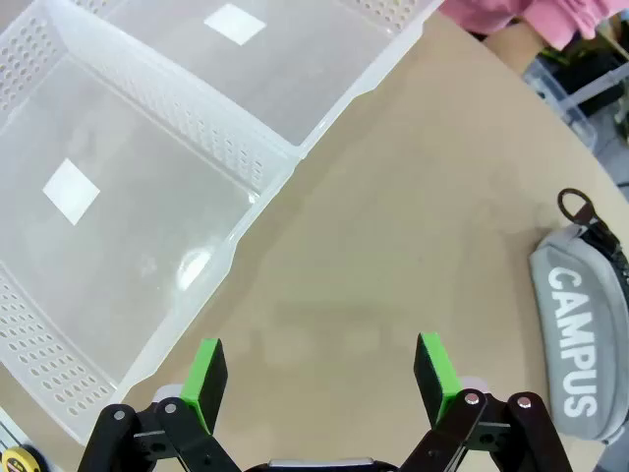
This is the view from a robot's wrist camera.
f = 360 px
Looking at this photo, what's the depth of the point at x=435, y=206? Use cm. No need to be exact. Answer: around 29 centimeters
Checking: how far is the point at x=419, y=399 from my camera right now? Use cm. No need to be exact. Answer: around 26 centimeters
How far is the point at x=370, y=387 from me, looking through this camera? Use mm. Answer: around 259 millimeters
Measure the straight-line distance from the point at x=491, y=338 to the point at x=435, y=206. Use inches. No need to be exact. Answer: around 5 inches
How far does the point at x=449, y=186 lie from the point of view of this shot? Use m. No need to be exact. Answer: around 0.29 meters
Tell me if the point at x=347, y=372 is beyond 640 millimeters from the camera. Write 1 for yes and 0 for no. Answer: 0
